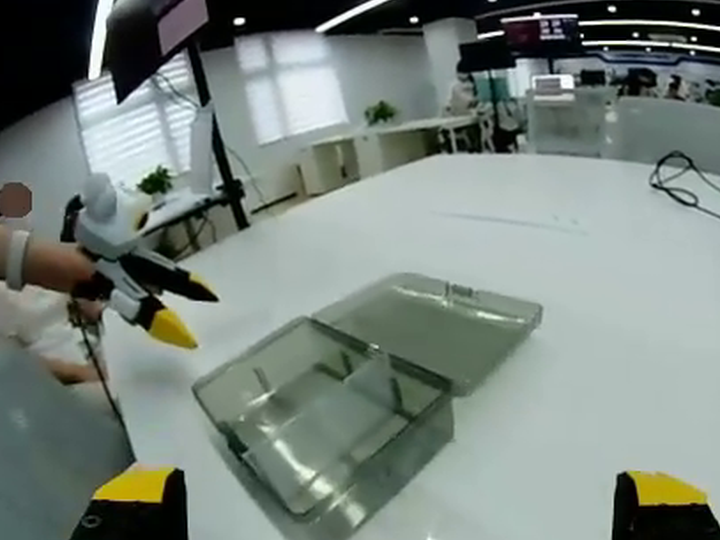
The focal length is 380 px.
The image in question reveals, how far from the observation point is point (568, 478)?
16.1cm

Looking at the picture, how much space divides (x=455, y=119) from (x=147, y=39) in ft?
10.98

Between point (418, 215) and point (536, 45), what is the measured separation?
7.790 feet

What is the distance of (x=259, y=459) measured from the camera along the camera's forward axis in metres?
0.18

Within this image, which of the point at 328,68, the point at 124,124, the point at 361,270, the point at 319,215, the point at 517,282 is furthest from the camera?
the point at 328,68

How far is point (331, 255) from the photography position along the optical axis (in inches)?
22.61

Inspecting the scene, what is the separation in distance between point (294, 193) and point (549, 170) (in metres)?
4.76

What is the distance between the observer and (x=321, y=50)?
198.29 inches

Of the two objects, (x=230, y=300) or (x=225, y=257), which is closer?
(x=230, y=300)

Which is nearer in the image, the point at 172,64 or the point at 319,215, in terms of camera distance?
the point at 319,215

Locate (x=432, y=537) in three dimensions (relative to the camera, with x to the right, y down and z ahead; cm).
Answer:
(3.4, 13.8, 15.5)

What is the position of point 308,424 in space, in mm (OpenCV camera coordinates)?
(-32, 89, 206)

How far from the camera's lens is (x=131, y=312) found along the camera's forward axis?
302 millimetres

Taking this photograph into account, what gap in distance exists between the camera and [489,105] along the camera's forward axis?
3.49m

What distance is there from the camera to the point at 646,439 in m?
0.16

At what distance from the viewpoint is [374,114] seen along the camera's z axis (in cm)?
413.7

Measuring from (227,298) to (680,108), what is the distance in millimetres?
1212

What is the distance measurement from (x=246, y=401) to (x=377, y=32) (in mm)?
6678

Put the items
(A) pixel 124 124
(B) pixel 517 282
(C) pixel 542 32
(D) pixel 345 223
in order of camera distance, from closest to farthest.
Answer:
(B) pixel 517 282
(D) pixel 345 223
(C) pixel 542 32
(A) pixel 124 124

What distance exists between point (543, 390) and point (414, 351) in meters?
0.10

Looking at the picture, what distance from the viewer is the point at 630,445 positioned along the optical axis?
0.16 metres

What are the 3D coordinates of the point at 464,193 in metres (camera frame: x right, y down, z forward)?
(0.211, -0.160, 0.741)
